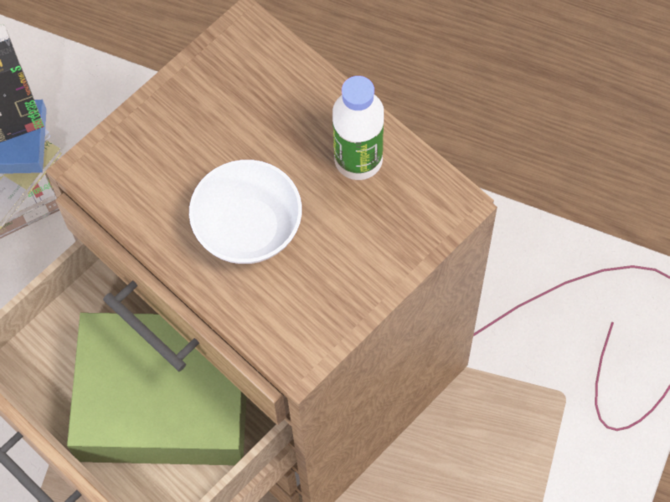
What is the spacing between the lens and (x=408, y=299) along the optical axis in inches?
61.09

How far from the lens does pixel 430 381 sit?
1908 mm

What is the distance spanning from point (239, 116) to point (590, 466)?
0.680m

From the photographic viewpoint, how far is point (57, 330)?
68.22 inches

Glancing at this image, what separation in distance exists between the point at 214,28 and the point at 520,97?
139.8cm

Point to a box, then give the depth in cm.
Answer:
[150,399], 163.3 cm

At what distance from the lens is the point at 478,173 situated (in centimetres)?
291.6

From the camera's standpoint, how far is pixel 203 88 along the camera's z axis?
5.367 feet

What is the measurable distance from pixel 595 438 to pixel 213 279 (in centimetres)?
65.7

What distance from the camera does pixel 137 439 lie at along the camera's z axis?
1.616m

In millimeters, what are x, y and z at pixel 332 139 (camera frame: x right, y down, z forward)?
(-2, -114, 1610)

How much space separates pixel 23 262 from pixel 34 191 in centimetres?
9.7

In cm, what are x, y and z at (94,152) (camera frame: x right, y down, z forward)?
(-24.5, -10.0, 160.9)

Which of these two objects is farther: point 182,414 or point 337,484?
point 337,484

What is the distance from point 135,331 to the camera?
1662mm

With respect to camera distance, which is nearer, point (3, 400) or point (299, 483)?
point (3, 400)

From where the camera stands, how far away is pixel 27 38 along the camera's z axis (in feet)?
7.312
